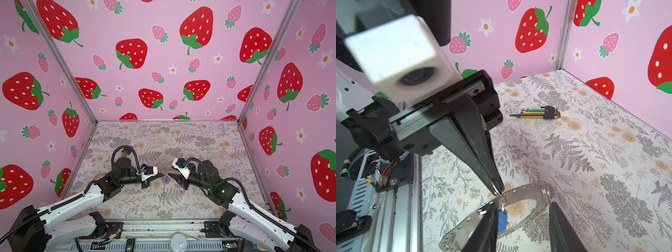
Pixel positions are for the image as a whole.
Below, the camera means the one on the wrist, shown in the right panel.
- After going 6.6 in forward, am I still short of the black holder at column 549, row 113? Return a boolean.
- True
- Can you confirm the black holder at column 549, row 113 lies to the right of the end effector? Return a boolean.
- True
